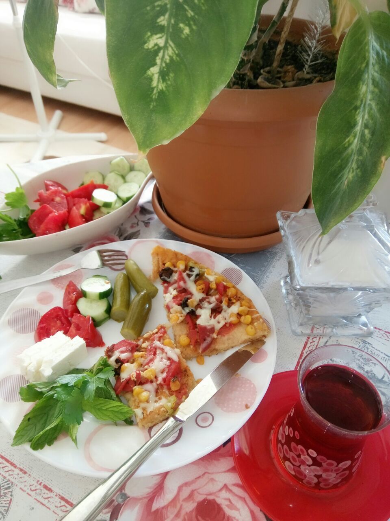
### Can you estimate how wide the fresh parsley sprig at column 69, row 405 actually is in centimetres?
5.6

### Can you estimate how wide the pizza slice at column 204, row 306 actually is in centimetres?
7.7

### In terms of depth, which comes first from the camera: the feta cheese cube at column 52, row 357 or the clay pot saucer at column 213, row 239?
feta cheese cube

